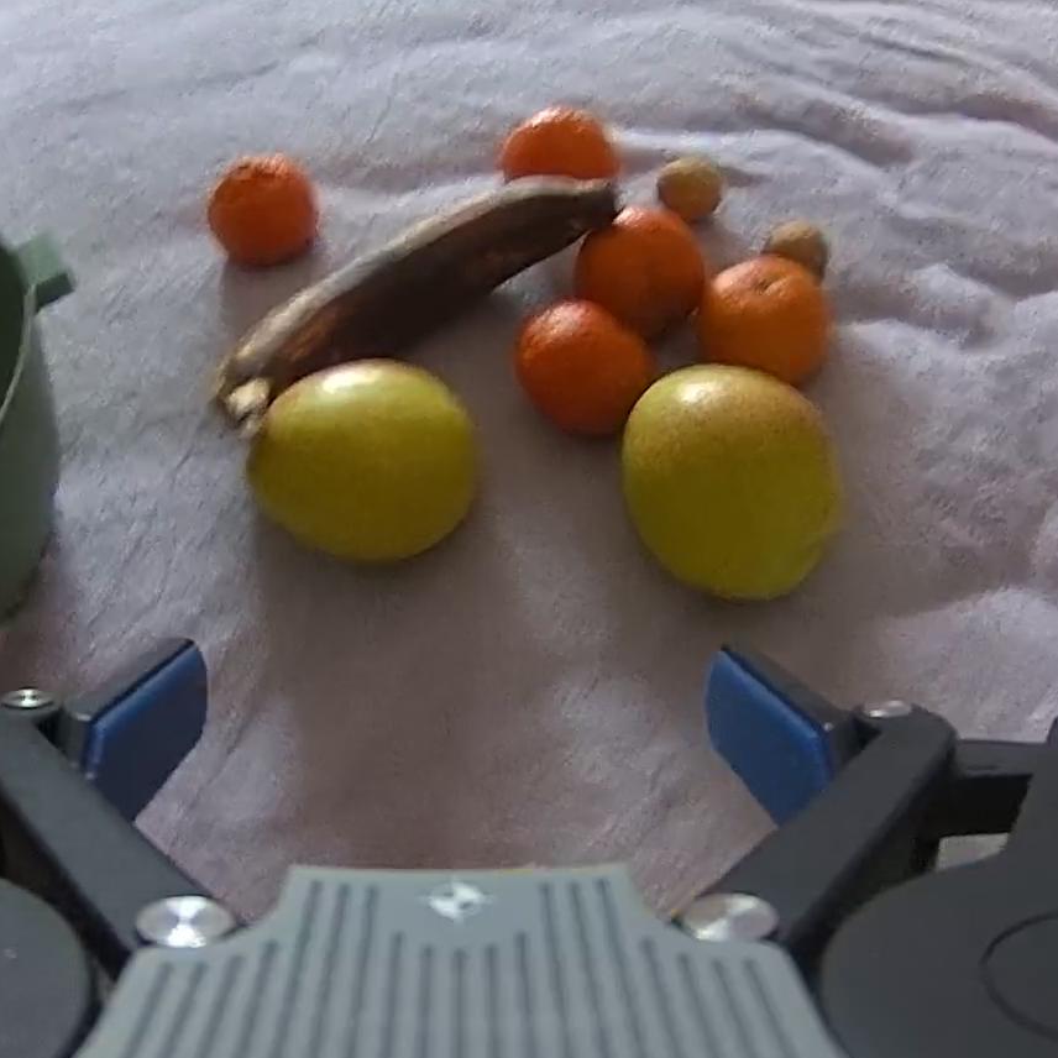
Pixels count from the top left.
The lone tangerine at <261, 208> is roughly 4.6 cm across.
